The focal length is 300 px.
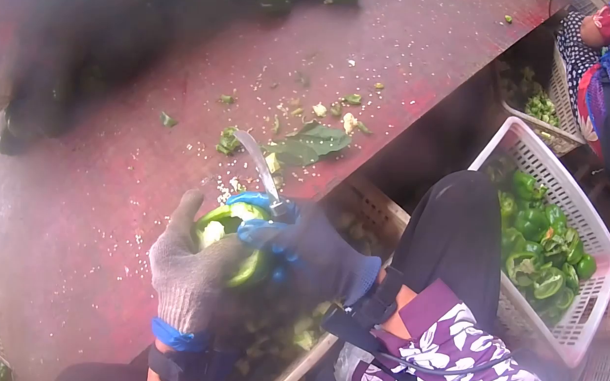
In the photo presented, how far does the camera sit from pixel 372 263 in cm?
28.8

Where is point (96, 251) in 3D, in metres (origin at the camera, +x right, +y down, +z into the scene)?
(-0.365, 0.093, 0.426)

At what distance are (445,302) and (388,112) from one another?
320mm

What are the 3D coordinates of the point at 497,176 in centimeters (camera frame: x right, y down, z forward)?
(49.4, -5.0, 66.8)

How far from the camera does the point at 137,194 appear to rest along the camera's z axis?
463 millimetres

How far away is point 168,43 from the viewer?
1.943 feet

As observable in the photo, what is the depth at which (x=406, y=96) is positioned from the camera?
492 mm

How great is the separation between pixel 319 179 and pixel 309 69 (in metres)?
0.228

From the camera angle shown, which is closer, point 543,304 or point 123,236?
point 123,236

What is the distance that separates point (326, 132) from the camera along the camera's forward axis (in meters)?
0.461

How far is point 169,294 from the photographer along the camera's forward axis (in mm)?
255

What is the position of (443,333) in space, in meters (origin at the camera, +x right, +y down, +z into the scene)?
(0.139, 0.139, 0.252)

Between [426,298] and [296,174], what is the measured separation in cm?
25.4

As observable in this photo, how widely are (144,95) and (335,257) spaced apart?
20.62 inches

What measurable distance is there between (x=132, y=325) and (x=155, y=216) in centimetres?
18.0

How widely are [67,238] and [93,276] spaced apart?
0.386ft

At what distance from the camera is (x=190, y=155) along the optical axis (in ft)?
1.569

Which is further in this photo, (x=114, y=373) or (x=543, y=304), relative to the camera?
(x=543, y=304)

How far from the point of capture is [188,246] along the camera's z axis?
11.24 inches

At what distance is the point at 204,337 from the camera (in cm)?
26.6
